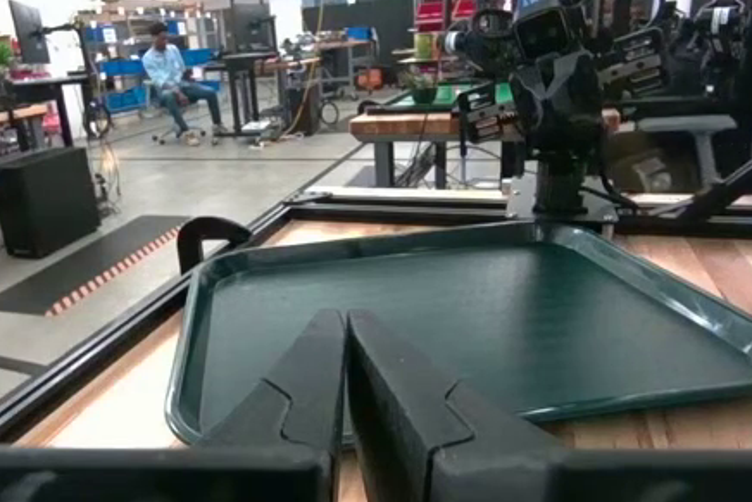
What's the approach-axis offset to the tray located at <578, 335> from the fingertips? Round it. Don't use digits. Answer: thirty-one centimetres
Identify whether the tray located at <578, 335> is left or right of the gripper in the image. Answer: right
